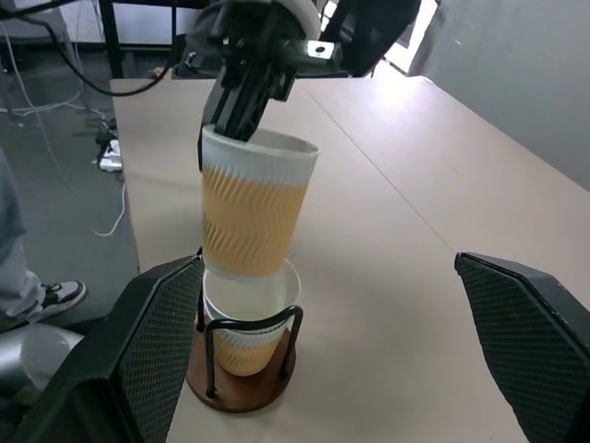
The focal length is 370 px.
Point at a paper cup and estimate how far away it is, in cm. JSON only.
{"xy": [256, 179], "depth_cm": 19.8}
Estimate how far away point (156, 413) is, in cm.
6.9
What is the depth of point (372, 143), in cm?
67.6
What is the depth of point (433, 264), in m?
0.470
